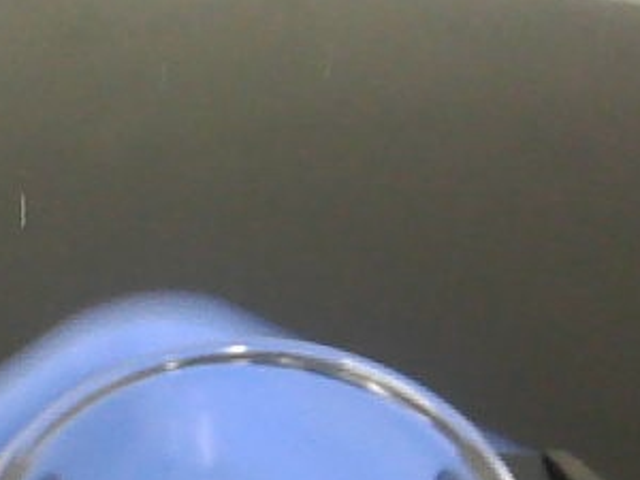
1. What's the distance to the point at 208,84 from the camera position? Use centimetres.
55.4
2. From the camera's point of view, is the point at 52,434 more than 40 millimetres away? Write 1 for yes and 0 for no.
1
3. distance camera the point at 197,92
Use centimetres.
54.8
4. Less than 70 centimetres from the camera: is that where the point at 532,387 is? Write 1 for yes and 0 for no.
1
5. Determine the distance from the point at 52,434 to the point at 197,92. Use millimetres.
458
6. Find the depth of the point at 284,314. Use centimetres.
38.3
